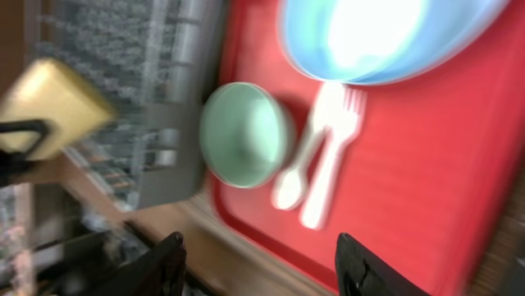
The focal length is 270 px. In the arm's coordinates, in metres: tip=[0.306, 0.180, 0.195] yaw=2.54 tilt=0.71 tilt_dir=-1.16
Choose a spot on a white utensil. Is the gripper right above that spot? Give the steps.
White utensil: at (347, 115)
Spot straight below the gripper: (383, 172)
Error right in the picture ≈ -0.035 m
Error up in the picture ≈ 0.054 m
Picture right, in the arm's axes = (cos(yaw), sin(yaw)) = (cos(2.54), sin(2.54)) = (-0.824, 0.566)
Picture up, in the arm's axes = (-sin(yaw), cos(yaw)) = (-0.566, -0.824)
Move = error right × picture right + error up × picture up = -0.035 × (-0.824, 0.566) + 0.054 × (-0.566, -0.824) = (-0.002, -0.064) m
New position = tip + move = (0.306, 0.180) + (-0.002, -0.064) = (0.304, 0.116) m
Distance to move = √((-0.002)² + (-0.064)²) = 0.064 m
Lined up (within 0.02 m)? 0.064 ≥ 0.02, so no
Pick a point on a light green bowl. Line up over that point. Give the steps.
Light green bowl: at (247, 131)
Spot straight below the gripper: (383, 172)
Error right in the picture ≈ -0.169 m
Error up in the picture ≈ 0.037 m
Picture right, in the arm's axes = (cos(yaw), sin(yaw)) = (cos(2.54), sin(2.54)) = (-0.824, 0.566)
Picture up, in the arm's axes = (-sin(yaw), cos(yaw)) = (-0.566, -0.824)
Move = error right × picture right + error up × picture up = -0.169 × (-0.824, 0.566) + 0.037 × (-0.566, -0.824) = (0.118, -0.126) m
New position = tip + move = (0.306, 0.180) + (0.118, -0.126) = (0.424, 0.054) m
Distance to move = √(0.118² + (-0.126)²) = 0.173 m
Lined up before the move (within 0.02 m)? 0.173 ≥ 0.02, so no
